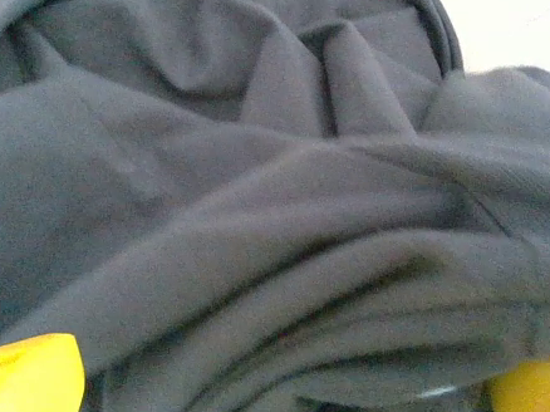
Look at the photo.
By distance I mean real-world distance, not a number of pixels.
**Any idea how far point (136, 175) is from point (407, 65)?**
~7.2 inches

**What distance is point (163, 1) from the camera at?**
~9.2 inches

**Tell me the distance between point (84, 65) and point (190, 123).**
~2.2 inches

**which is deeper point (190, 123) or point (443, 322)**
Point (190, 123)

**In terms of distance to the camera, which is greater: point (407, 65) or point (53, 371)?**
Point (407, 65)

